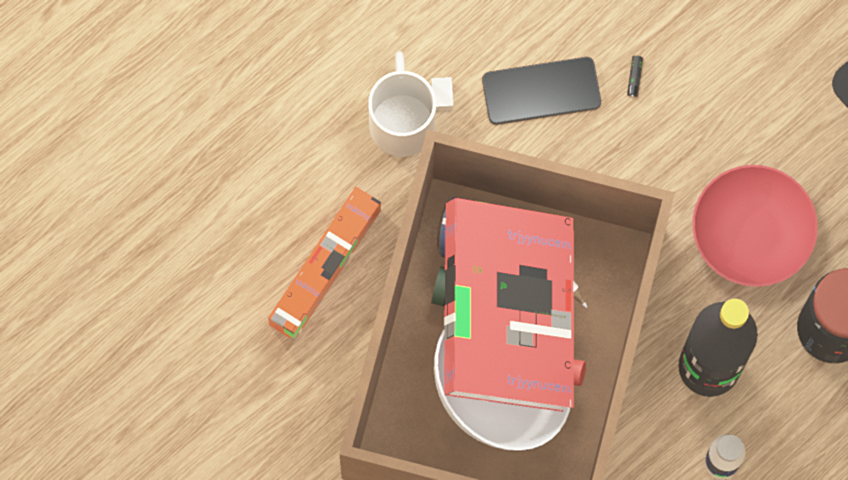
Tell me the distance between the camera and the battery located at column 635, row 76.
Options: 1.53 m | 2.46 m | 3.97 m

3.97 m

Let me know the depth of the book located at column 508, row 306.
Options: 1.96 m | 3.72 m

3.72 m

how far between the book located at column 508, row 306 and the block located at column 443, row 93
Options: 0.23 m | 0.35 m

0.35 m

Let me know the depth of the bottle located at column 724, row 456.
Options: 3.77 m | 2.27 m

3.77 m

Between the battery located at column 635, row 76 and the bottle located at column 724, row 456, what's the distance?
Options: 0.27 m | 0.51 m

0.51 m

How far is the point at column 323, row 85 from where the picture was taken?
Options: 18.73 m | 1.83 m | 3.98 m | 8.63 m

3.98 m

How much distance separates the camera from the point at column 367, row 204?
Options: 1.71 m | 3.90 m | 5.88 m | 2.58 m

3.90 m

